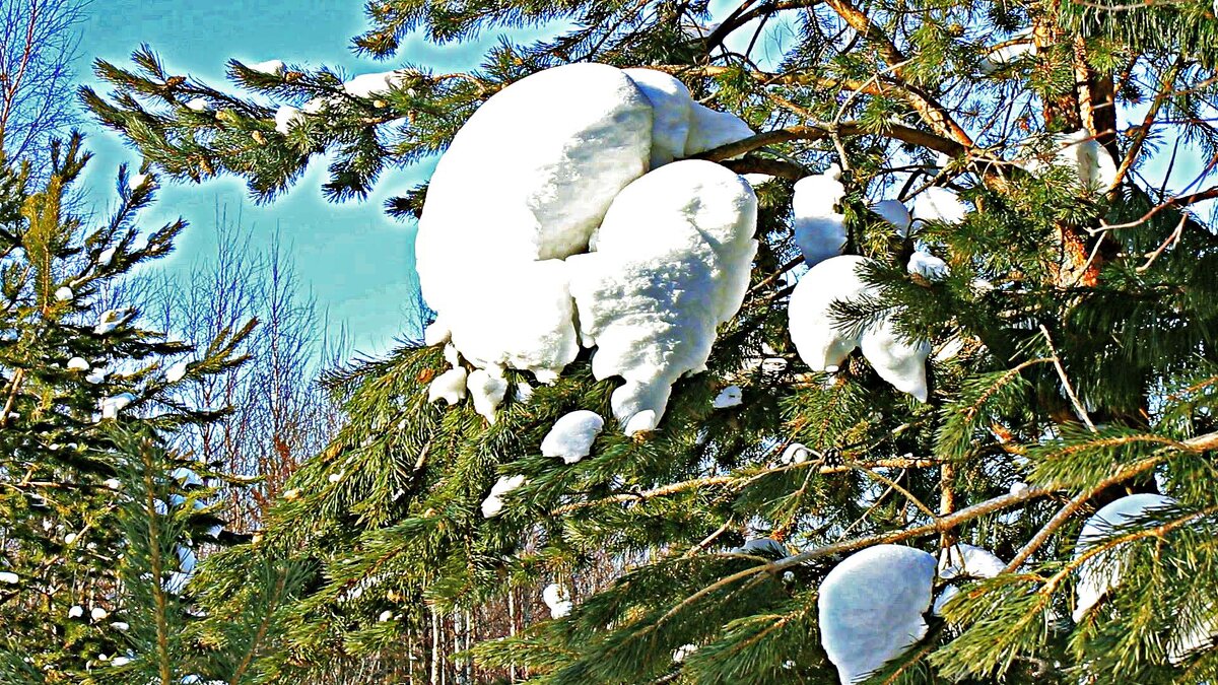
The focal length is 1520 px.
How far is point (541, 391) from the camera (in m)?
2.88
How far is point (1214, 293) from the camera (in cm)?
267.2
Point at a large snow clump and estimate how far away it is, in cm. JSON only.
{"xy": [559, 214], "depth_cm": 287.6}
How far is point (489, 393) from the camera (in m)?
2.92
